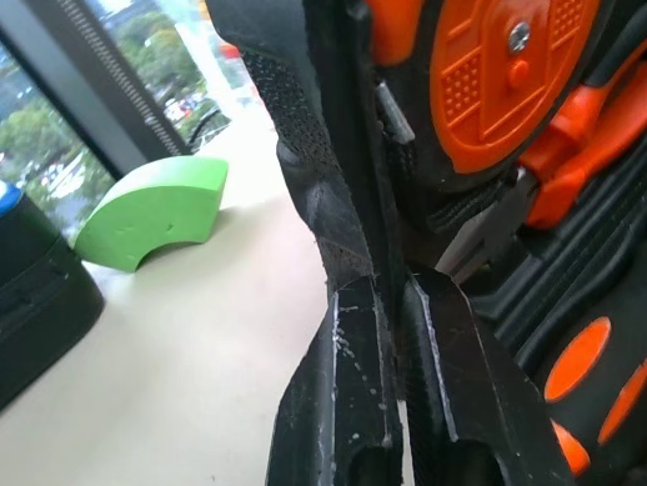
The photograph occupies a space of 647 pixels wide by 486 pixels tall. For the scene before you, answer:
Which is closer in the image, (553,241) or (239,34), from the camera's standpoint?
(239,34)

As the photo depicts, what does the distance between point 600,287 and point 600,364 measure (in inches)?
1.03

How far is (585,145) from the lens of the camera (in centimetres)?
13.3

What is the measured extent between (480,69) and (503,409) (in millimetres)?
56

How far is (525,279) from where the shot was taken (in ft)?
0.450

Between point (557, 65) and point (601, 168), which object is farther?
point (601, 168)

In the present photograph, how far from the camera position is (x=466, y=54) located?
7.9 centimetres

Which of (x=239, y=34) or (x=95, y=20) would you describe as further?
(x=95, y=20)

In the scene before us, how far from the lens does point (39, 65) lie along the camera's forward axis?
0.686 meters

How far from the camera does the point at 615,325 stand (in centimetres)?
13.0

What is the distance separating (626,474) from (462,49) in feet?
0.347

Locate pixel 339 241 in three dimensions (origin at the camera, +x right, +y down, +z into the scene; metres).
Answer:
(0.003, 0.000, 0.102)

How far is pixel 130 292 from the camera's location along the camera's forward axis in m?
0.342

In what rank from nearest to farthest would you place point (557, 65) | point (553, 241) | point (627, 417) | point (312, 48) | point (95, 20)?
point (312, 48) → point (557, 65) → point (627, 417) → point (553, 241) → point (95, 20)

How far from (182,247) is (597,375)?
0.293 metres

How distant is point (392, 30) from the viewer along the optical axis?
0.070 meters

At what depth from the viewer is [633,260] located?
0.144 m

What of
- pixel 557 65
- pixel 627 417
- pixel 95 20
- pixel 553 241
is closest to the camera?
pixel 557 65

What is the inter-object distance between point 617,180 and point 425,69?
10.4 centimetres

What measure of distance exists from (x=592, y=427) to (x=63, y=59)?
2.285 ft

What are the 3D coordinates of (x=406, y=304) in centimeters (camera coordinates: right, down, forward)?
(1.4, 1.0, 8.1)

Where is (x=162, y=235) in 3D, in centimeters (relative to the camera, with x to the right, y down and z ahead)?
(-11.7, -0.5, 36.6)

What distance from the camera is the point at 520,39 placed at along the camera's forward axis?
85mm
